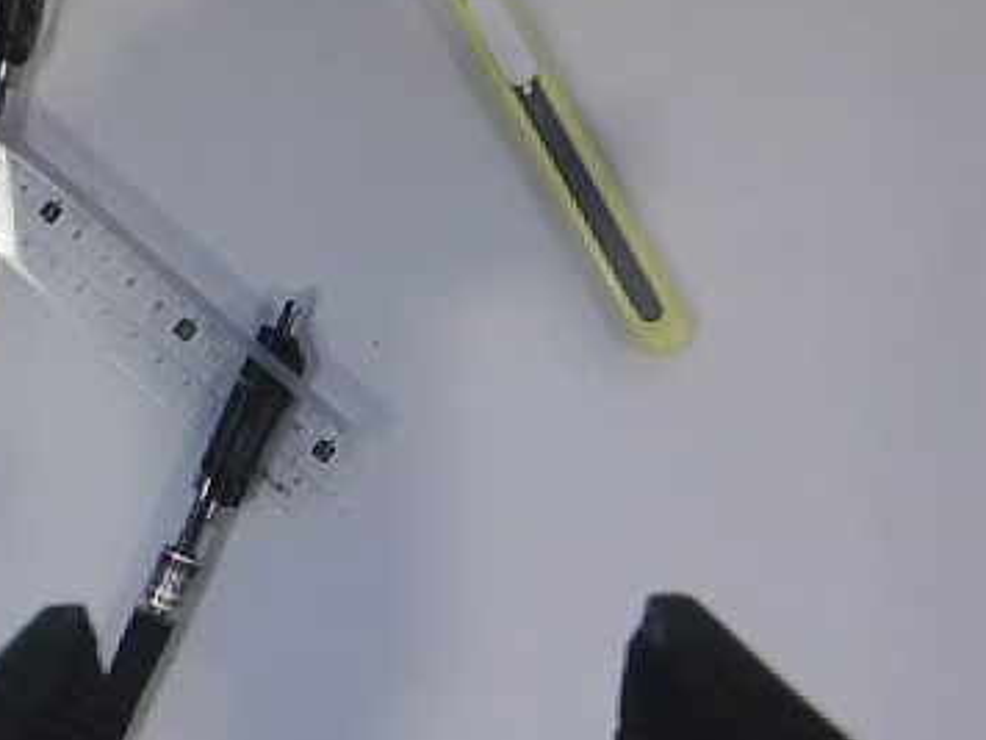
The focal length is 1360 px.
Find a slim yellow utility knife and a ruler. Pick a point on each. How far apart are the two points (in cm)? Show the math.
Slim yellow utility knife: pixel (535, 101), depth: about 35.9 cm
Ruler: pixel (62, 220), depth: about 37.1 cm
Gap in the image plane: about 13.1 cm
Depth gap = 37.1 - 35.9 = 1.2 cm
Distance = sqrt(gap in the image plane^2 + depth gap^2) = sqrt(13.1^2 + 1.2^2) = 13.2 cm
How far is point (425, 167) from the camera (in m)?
0.37
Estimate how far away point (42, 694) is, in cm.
9.8
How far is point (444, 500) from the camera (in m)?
0.37
